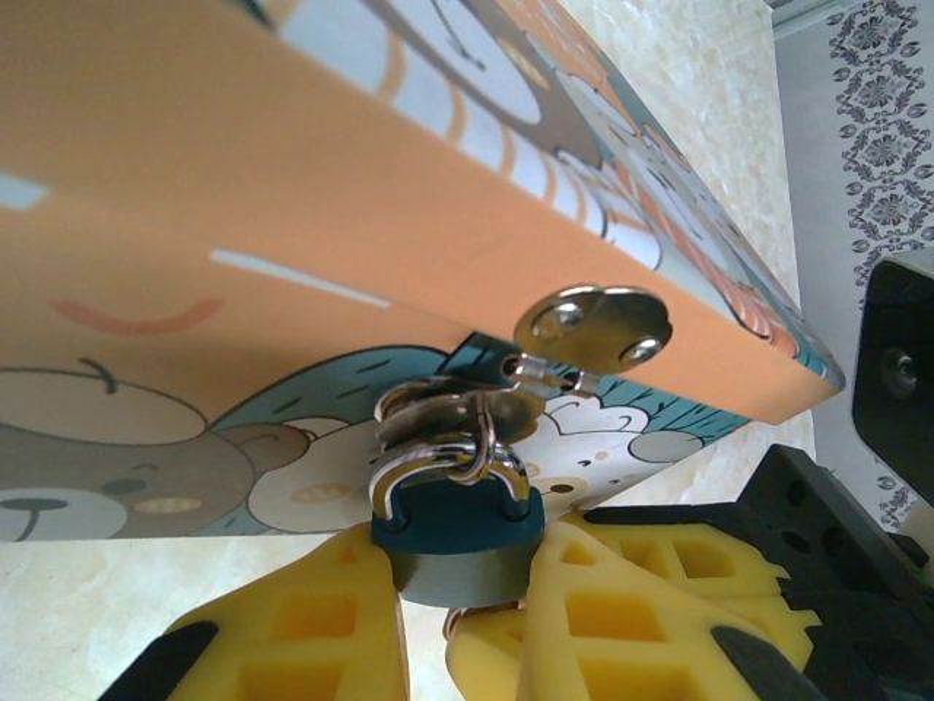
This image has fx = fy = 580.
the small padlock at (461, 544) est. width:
0.025 m
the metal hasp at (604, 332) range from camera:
0.063 m
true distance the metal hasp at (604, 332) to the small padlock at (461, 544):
0.036 m
